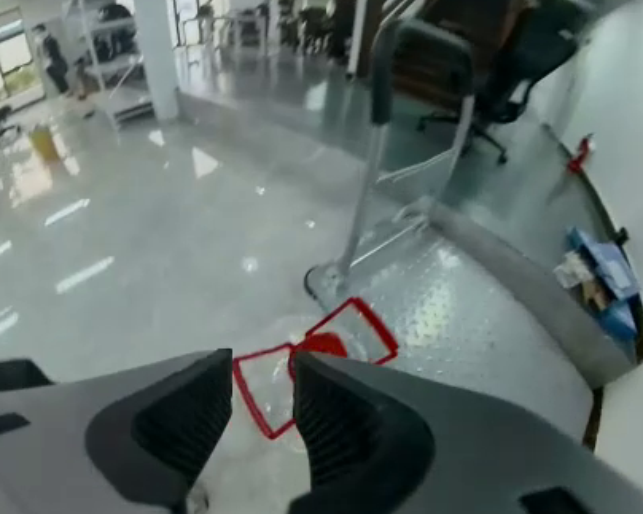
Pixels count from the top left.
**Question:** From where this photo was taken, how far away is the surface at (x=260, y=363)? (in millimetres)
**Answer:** 721 mm.

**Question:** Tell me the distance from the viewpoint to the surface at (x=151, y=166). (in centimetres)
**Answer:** 125.4 cm.

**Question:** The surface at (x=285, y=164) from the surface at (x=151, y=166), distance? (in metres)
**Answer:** 0.904 m.

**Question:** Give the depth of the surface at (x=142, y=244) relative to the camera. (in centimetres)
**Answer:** 88.4 cm.

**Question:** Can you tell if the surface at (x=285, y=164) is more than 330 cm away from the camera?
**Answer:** No.

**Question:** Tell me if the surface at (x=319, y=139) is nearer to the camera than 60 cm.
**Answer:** No.

